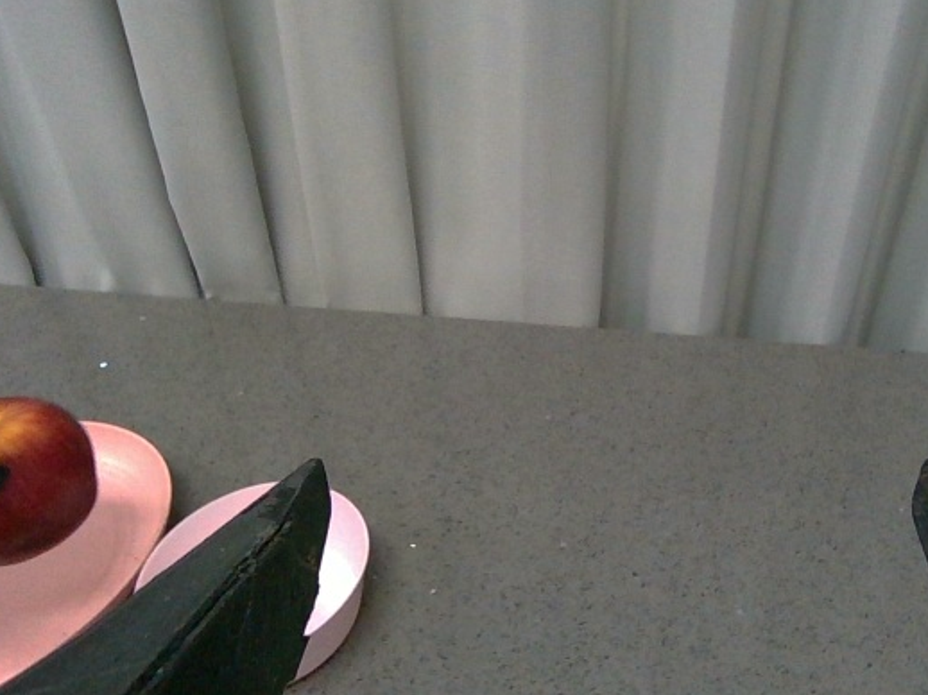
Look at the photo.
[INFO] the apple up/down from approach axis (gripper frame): down: 184mm
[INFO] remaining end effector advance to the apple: 196mm
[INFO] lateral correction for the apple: left
